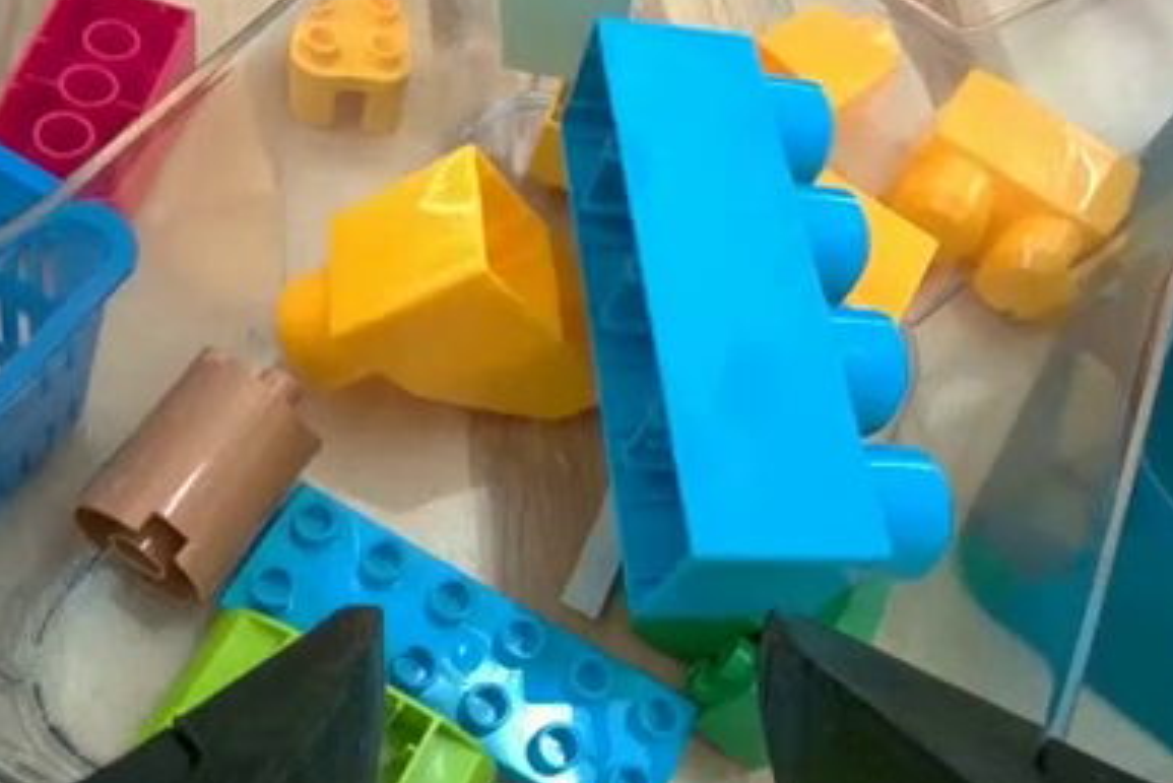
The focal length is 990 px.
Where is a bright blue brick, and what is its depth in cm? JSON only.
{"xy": [580, 723], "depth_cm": 20.2}
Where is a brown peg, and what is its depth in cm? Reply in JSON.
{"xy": [187, 492], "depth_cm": 18.3}
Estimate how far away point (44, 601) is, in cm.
20.0
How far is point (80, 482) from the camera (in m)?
0.21
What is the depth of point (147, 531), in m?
0.18
